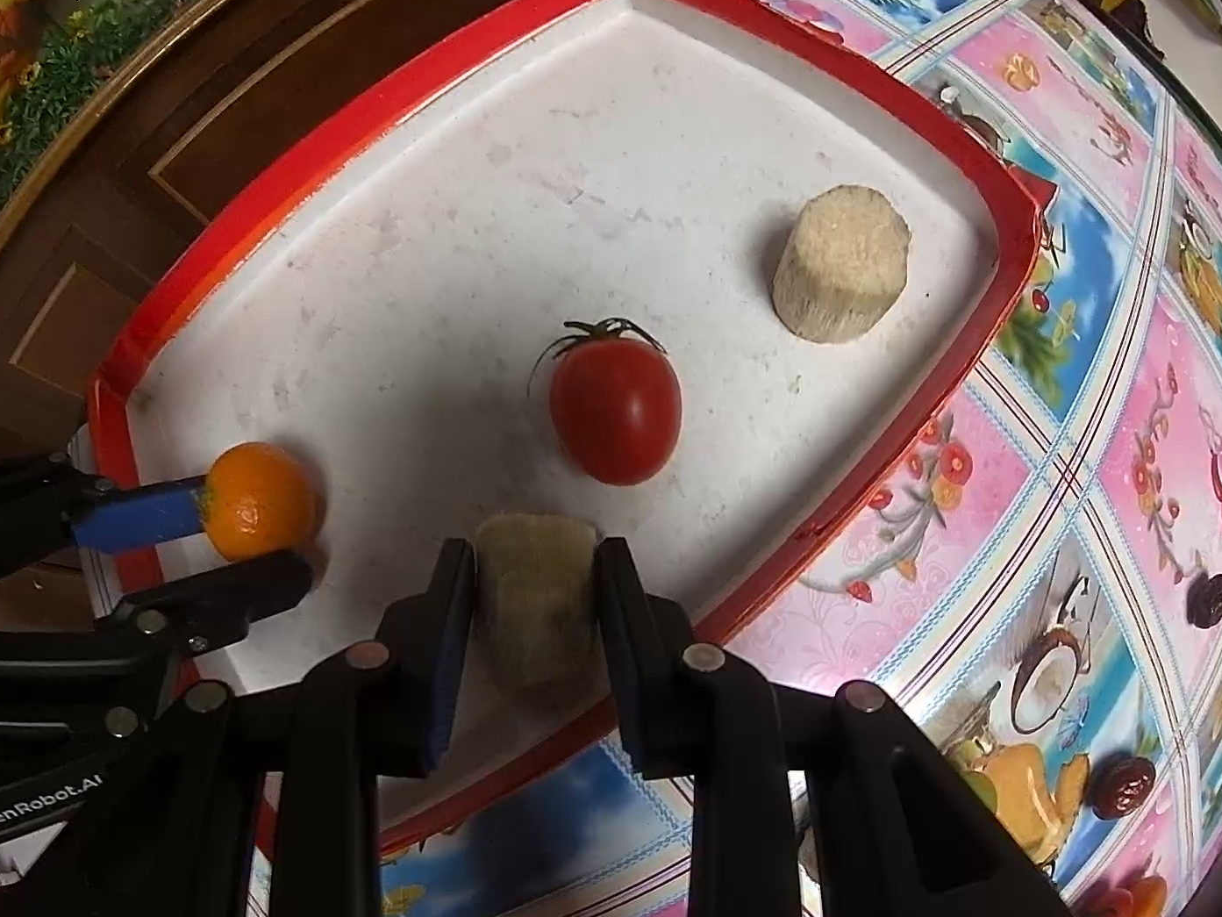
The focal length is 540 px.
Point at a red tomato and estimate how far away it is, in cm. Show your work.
Pixel: (614, 405)
Edges: (601, 321), (629, 486)
Apparent size = √((629 − 601)² + (486 − 321)²) = 167 px
Physical size ≈ 3.8 cm
Distance from the camera = focal length × physical size / apparent size = 540 × 3.8 / 167 = 12.3 cm
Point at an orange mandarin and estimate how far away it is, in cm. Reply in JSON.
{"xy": [260, 501], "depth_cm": 12.4}
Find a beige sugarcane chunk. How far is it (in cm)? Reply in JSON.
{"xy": [537, 605], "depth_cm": 10.3}
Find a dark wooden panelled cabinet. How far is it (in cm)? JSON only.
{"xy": [360, 18], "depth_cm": 62.8}
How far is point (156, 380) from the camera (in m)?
0.184
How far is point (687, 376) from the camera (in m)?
0.138
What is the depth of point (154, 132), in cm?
54.8
